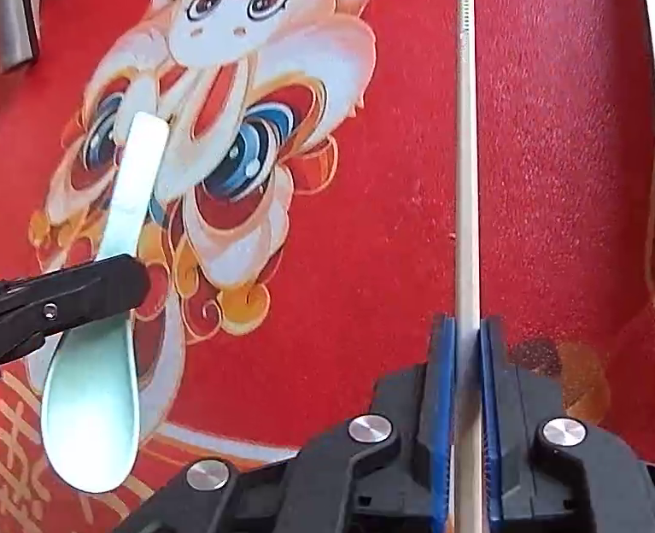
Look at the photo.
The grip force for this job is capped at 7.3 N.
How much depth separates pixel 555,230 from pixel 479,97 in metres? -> around 0.029m
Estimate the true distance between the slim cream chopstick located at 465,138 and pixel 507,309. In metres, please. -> around 0.069m
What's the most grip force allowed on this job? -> 7.3 N
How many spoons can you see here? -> There is one spoon.
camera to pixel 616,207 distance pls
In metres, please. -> around 0.170m
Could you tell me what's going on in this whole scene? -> A black gripper with blue-lined jaws holds a long, slim, pale stick over a red surface printed with a colourful cartoon creature. On the left, another black gripper holds a pale green spoon. Part of a shiny metal object shows in the top left corner.
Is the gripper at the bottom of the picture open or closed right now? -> It is closed around a slim, pale stick.
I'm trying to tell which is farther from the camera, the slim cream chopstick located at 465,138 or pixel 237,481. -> the slim cream chopstick located at 465,138
